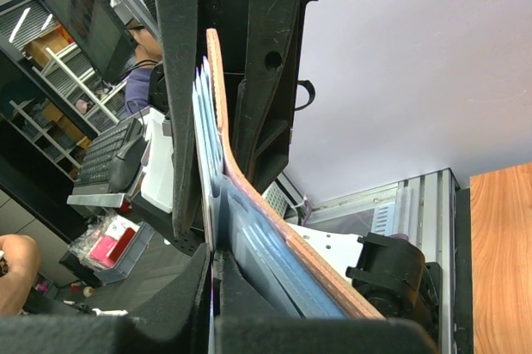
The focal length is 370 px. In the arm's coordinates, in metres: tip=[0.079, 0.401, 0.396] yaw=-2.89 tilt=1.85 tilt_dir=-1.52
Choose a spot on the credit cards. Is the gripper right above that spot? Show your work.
Credit cards: at (260, 249)
Where the gripper would land: below the picture
Gap right in the picture ≈ 0.027 m
Gap up in the picture ≈ -0.033 m, ignoring height (the point only appears above the landing spot because of the viewpoint)
Picture right, in the arm's axes = (cos(yaw), sin(yaw)) = (cos(-2.89), sin(-2.89)) = (-0.969, -0.249)
Picture up, in the arm's axes = (-sin(yaw), cos(yaw)) = (0.249, -0.969)
Move = gap right * picture right + gap up * picture up = 0.027 * (-0.969, -0.249) + (-0.033) * (0.249, -0.969) = (-0.034, 0.025) m
New position = tip + move = (0.079, 0.401) + (-0.034, 0.025) = (0.045, 0.426) m
Distance to move = sqrt((-0.034)^2 + 0.025^2) = 0.042 m
Lined up (within 0.02 m)? 0.042 >= 0.02, so no
